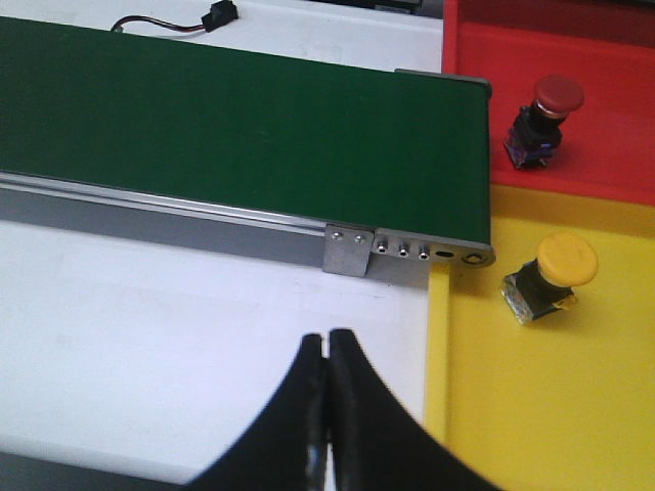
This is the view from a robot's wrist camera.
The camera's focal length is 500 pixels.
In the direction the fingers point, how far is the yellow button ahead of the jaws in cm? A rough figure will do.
~20 centimeters
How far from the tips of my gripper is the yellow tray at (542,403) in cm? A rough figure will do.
~29 centimeters
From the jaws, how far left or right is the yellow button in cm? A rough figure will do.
right 15 centimeters
